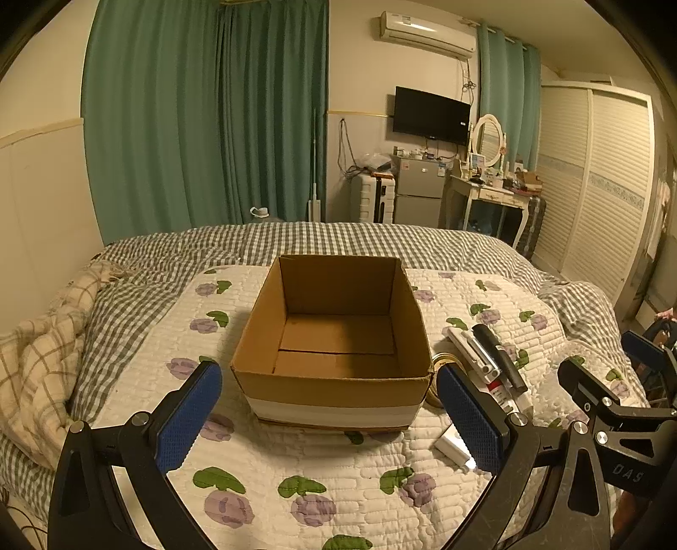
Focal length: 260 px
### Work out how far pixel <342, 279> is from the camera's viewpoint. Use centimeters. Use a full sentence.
Pixel <342, 279> sits 38.9 cm from the camera.

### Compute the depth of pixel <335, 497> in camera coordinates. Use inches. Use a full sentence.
Pixel <335, 497> appears at a camera distance of 8.0 in.

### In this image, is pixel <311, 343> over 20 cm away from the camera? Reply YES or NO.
YES

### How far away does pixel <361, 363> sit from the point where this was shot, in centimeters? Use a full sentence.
From where the picture was taken, pixel <361, 363> is about 34.1 cm away.

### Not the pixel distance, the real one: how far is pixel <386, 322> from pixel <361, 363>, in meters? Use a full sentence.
Measured in 3D, the distance from pixel <386, 322> to pixel <361, 363> is 0.091 m.

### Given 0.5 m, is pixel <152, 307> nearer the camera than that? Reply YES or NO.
YES

